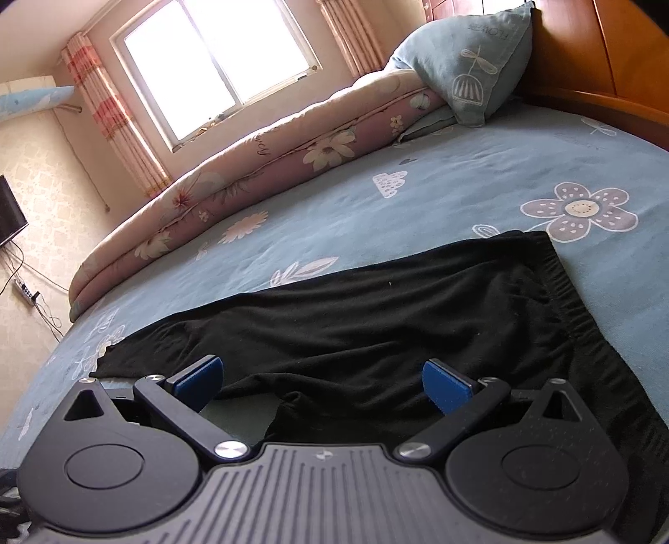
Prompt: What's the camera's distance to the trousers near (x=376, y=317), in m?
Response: 0.299 m.

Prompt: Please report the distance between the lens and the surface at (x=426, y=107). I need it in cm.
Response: 75.2 cm.

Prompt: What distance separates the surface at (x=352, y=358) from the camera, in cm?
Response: 27.0 cm.

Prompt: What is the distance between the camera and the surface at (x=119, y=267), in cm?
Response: 106.0 cm.

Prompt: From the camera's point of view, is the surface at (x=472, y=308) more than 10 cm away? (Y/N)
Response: Y.

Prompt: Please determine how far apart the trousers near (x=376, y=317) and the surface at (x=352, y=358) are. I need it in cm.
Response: 5.1 cm.

